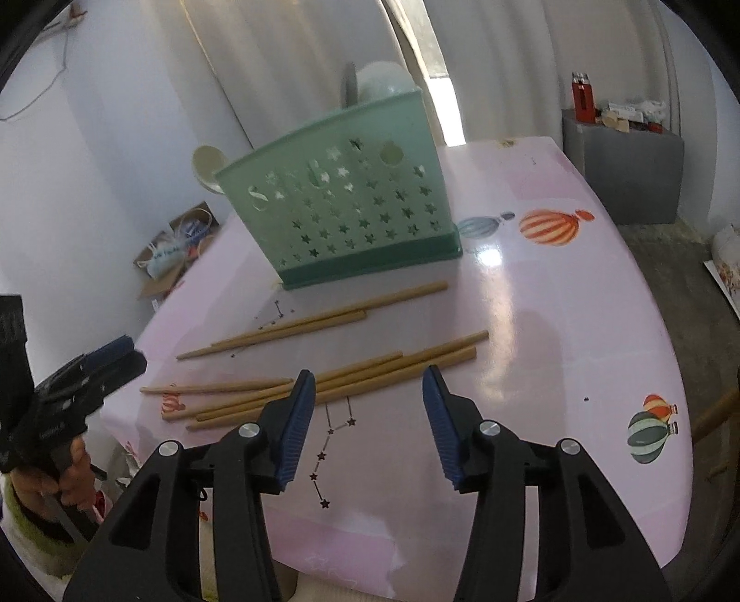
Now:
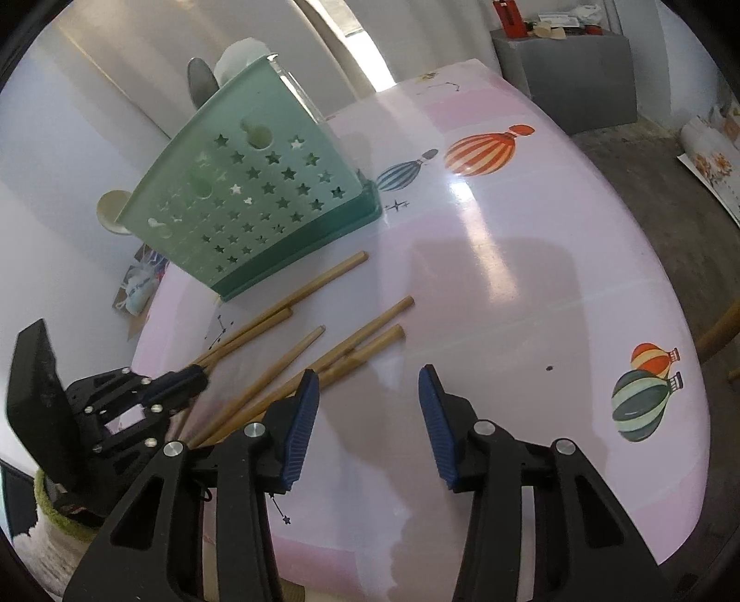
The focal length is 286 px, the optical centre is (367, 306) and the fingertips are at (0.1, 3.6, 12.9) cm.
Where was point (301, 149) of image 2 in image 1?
[421, 178]
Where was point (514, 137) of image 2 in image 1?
[578, 220]
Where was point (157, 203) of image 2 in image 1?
[266, 174]
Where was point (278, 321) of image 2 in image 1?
[349, 320]
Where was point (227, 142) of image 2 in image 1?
[361, 147]
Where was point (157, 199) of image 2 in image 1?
[269, 171]
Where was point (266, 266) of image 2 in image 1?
[343, 269]
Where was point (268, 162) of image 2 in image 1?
[388, 178]
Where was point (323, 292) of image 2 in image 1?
[402, 305]
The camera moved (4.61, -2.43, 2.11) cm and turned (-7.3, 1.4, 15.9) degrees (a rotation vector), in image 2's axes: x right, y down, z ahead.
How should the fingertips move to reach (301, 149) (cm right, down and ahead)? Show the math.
In image 1: (421, 178)
Lens distortion: too large to triangulate
Estimated depth ≈ 15.8 cm
Right of the camera ≈ -4.1 cm
Down from the camera ≈ -9.9 cm
Offset = (right, down, depth) - fingertips = (-4.1, -9.9, 15.8) - (0.1, 3.6, 12.9) = (-4.2, -13.5, 2.9) cm
Between the fingers? no
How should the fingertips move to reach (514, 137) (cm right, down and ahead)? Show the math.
In image 1: (578, 220)
Lens distortion: too large to triangulate
Estimated depth ≈ 18.0 cm
Right of the camera ≈ 12.1 cm
Down from the camera ≈ -13.8 cm
Offset = (right, down, depth) - fingertips = (12.1, -13.8, 18.0) - (0.1, 3.6, 12.9) = (12.0, -17.4, 5.1) cm
Between the fingers? no
